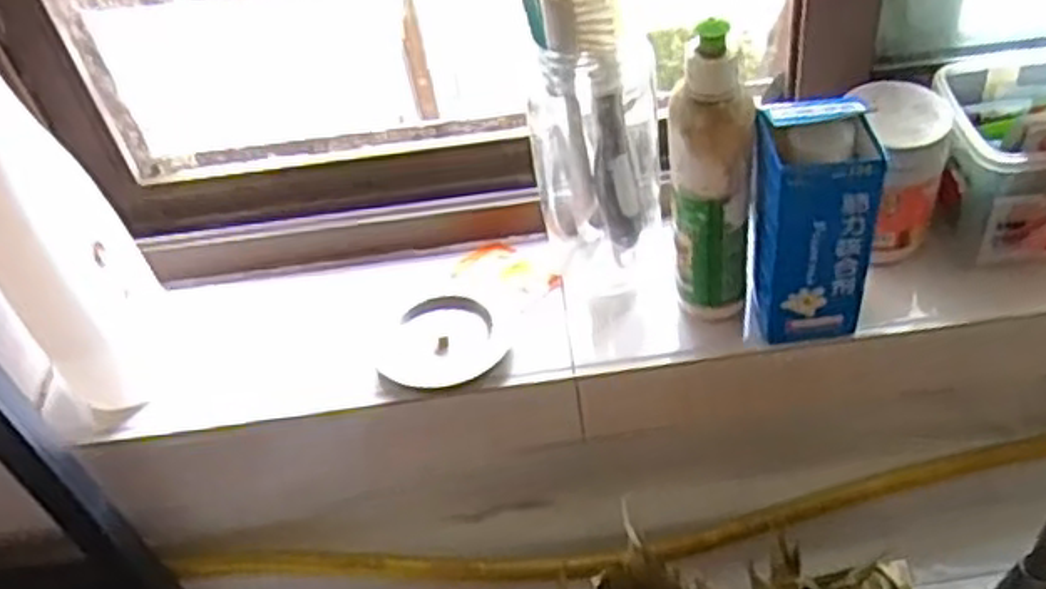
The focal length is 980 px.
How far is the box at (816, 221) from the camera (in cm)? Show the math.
Edge pixels: (823, 98), (812, 340)
Real span: about 13.3 cm
Span in the image = sqrt((823 - 812)^2 + (340 - 98)^2) = 242 px
Distance from the camera = focal length * real span / span in the image = 980 * 13.3 / 242 = 53.9 cm
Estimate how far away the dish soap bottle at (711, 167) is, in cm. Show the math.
Edge pixels: (711, 16), (711, 319)
Real span: about 16.6 cm
Span in the image = 319 - 16 = 303 px
Distance from the camera = focal length * real span / span in the image = 980 * 16.6 / 303 = 53.7 cm
